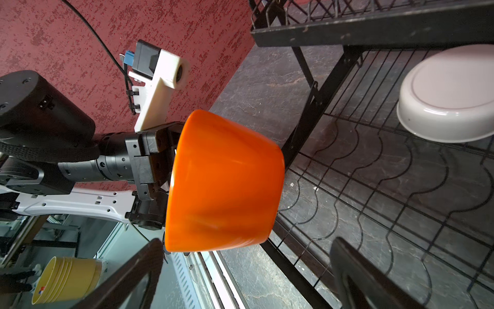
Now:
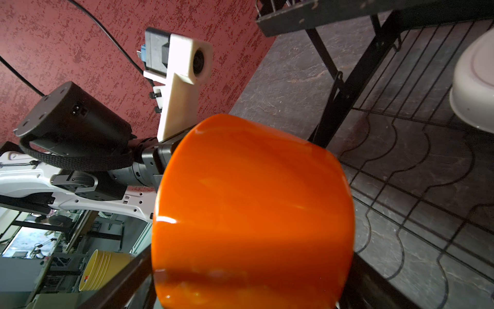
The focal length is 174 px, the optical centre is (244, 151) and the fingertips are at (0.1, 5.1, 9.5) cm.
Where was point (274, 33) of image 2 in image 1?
[266, 45]
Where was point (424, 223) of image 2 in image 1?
[377, 209]
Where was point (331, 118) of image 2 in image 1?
[306, 121]
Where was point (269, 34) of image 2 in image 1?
[261, 45]
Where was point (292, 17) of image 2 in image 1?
[284, 35]
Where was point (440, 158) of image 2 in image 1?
[389, 157]
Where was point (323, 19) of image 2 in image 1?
[310, 41]
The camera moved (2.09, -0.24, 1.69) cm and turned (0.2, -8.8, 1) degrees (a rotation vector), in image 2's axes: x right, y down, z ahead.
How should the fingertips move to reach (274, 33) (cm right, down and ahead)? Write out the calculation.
Same point in image 1: (266, 45)
Lens distortion: small
With the camera's turn undone = (266, 45) rotated by (-0.2, 8.8, -1) degrees = (292, 42)
Shift in x = 292 − 274 = 18 px
Pixels from centre = 292 − 244 = 48 px
Depth = (focal length × move right − pixels from centre × move ahead) ÷ shift = (174 × 2.09 − 48 × 1.69) ÷ 18 = (363.66 − 81.12) ÷ 18 = 282.54 ÷ 18 = 15.7 cm
Right of the camera ≈ 2.7 cm
Down from the camera ≈ -9.9 cm
Offset = (right, down, depth) − fingertips = (2.7, -9.9, 15.7) − (0.1, 5.1, 9.5) = (2.6, -15.0, 6.2) cm
Between the fingers? no
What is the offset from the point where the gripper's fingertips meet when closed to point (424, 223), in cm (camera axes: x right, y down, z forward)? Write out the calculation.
Same point in image 1: (377, 209)
Lens distortion: small
With the camera's turn undone = (377, 209) rotated by (-0.2, 8.8, -1) degrees = (427, 215)
Shift in y = 215 − 223 = -8 px, too small to triangulate
Depth by eye ≈ 19.6 cm
Right of the camera ≈ 20.5 cm
Down from the camera ≈ 7.6 cm
Offset = (right, down, depth) − fingertips = (20.5, 7.6, 19.6) − (0.1, 5.1, 9.5) = (20.4, 2.5, 10.1) cm
Between the fingers? no
